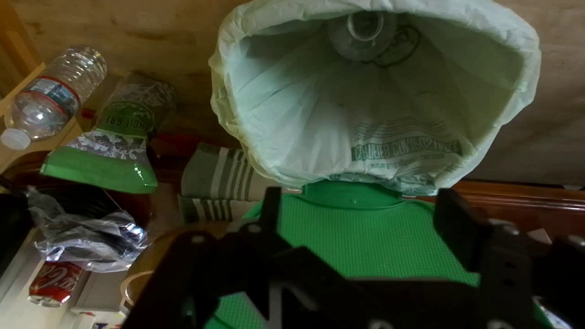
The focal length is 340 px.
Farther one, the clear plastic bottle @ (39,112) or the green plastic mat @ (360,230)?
clear plastic bottle
